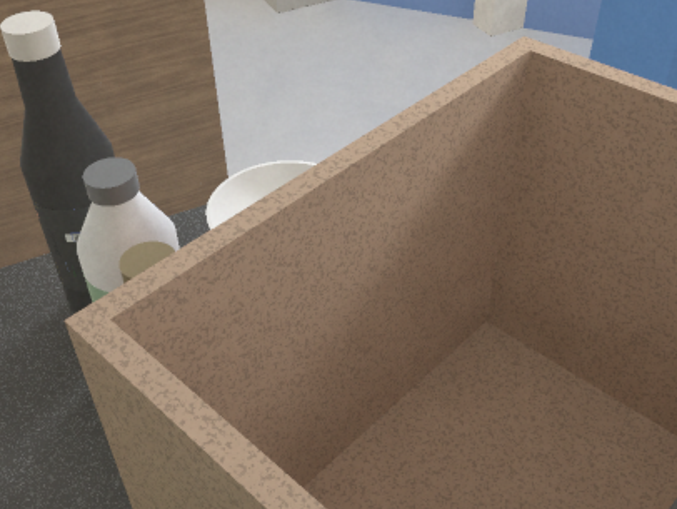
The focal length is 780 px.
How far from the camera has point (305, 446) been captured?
45.4cm

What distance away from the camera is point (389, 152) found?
0.375 meters

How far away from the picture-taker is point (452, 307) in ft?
1.706

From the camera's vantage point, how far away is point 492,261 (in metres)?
0.534

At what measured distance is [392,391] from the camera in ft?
1.675

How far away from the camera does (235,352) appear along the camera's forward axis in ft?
1.171

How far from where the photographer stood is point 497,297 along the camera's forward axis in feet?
1.824

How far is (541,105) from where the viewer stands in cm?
44.7

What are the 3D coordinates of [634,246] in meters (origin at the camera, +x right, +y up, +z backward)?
(0.169, 0.005, -0.451)

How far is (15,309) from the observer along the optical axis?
1.963ft
